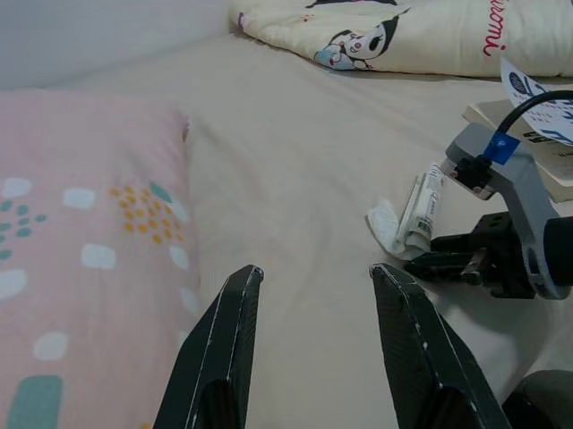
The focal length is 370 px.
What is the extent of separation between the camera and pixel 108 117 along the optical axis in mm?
371

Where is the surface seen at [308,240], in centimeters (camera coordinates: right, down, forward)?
(2.0, 2.9, 37.5)

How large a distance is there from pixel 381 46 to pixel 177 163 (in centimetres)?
43.2

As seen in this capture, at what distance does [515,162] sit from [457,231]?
5.61 inches

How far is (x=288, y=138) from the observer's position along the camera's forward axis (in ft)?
1.718

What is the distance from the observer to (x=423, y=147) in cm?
48.3

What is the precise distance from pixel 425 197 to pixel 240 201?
213mm

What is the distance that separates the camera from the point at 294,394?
265 millimetres

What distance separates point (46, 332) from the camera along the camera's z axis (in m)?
0.166

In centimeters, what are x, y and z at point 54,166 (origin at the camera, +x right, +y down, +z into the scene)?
(-17.1, -3.4, 26.0)

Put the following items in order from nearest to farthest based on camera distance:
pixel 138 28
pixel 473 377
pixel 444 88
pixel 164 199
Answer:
1. pixel 473 377
2. pixel 164 199
3. pixel 444 88
4. pixel 138 28

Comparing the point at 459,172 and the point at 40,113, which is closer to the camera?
the point at 459,172

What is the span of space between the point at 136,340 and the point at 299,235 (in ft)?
0.717

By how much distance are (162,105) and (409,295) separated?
474 mm

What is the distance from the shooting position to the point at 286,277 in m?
0.342

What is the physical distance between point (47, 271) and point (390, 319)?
18.1cm

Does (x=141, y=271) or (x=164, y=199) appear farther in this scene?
(x=164, y=199)

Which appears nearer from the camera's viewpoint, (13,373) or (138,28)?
(13,373)

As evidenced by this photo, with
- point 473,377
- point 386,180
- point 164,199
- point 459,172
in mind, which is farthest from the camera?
point 386,180

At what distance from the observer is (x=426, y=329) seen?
2.96 inches

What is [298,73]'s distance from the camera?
0.694 metres

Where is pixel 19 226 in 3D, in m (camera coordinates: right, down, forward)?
(-0.155, 0.008, 0.206)

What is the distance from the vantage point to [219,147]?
0.517 m
